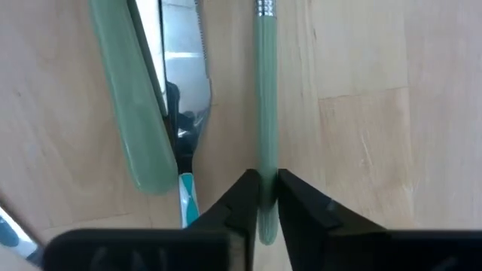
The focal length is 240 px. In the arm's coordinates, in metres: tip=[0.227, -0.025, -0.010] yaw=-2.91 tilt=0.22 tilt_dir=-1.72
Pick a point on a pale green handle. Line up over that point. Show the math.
Pale green handle: pixel (265, 143)
Going straight down, the gripper lands at: (265, 177)
Error right in the picture ≈ -0.001 m
Error up in the picture ≈ 0.017 m
Picture right, in the arm's axes = (cos(yaw), sin(yaw)) = (cos(-2.91), sin(-2.91)) = (-0.973, -0.230)
Picture up, in the arm's axes = (-sin(yaw), cos(yaw)) = (0.230, -0.973)
Move = error right · picture right + error up · picture up = -0.001 · (-0.973, -0.230) + 0.017 · (0.230, -0.973) = (0.005, -0.016) m
Target = tip + move = (0.227, -0.025) + (0.005, -0.016) = (0.232, -0.041) m
Distance to move = √(0.005² + (-0.016)²) = 0.017 m
Lined up to begin with (within 0.02 m)? 0.017 < 0.02, so yes
